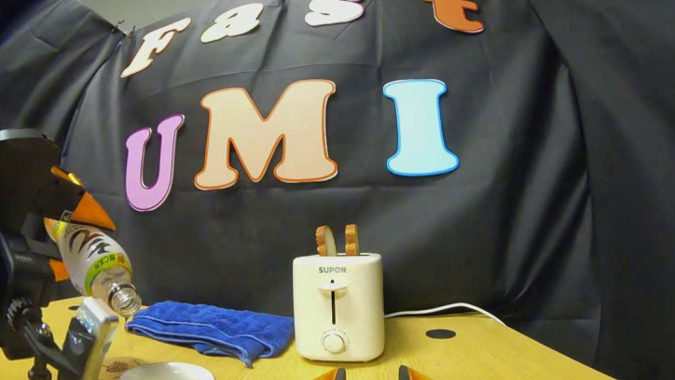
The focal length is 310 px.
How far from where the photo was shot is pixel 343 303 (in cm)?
38.0

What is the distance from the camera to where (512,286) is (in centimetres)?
59.9

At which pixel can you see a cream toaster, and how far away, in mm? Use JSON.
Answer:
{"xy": [337, 305], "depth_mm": 381}

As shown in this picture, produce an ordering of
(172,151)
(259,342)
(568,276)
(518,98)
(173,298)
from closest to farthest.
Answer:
(259,342)
(568,276)
(518,98)
(173,298)
(172,151)

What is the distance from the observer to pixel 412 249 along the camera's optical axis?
65.5 cm

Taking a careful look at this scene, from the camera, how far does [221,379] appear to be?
297mm

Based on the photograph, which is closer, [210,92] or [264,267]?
[264,267]

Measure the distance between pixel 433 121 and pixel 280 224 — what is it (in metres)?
0.49

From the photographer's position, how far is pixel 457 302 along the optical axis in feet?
2.05

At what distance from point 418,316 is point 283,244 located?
0.39 metres

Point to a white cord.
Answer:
[441,308]

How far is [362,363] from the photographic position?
364mm

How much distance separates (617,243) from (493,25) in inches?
34.05

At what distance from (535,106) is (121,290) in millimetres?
938

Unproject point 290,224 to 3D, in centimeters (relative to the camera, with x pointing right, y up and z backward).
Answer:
(-11.7, -9.4, -73.2)

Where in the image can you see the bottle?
(96,266)

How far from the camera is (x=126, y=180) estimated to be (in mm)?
834

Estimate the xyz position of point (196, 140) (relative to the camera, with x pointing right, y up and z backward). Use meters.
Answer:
(-0.410, 0.176, -0.798)

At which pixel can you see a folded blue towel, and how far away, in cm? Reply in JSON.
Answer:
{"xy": [211, 329], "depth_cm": 42.9}

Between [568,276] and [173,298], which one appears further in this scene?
[173,298]

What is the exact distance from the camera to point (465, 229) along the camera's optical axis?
2.111 ft
